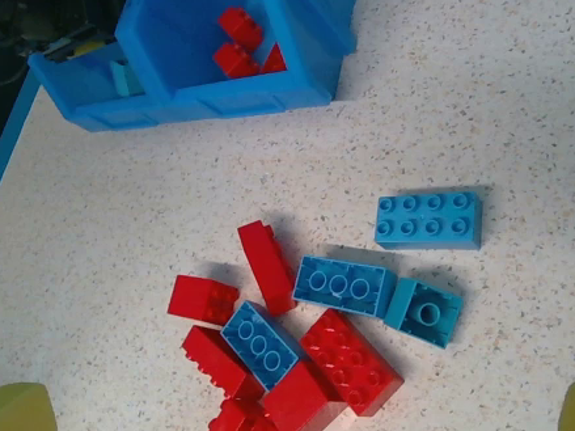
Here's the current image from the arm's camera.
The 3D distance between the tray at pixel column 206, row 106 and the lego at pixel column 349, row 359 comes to 244 mm.
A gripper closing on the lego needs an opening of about 34 mm.
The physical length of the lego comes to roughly 66 mm.
